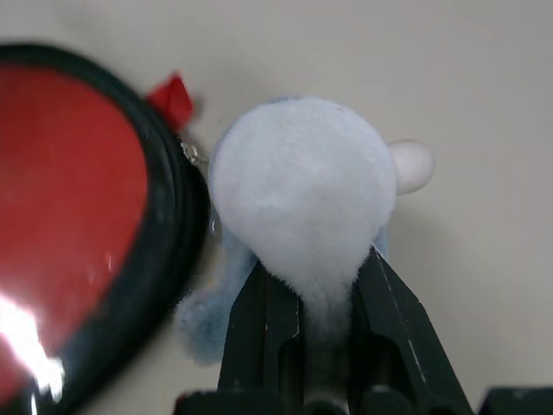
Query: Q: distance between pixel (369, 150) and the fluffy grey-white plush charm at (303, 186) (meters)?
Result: 0.019 meters
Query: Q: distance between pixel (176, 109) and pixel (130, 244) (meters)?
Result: 0.079 meters
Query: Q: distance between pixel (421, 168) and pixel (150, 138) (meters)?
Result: 0.132 meters
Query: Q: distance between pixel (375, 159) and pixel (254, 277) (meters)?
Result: 0.036 meters
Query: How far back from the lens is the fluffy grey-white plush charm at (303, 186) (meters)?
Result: 0.065 meters
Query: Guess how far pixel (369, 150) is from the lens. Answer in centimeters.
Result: 7.4 centimeters
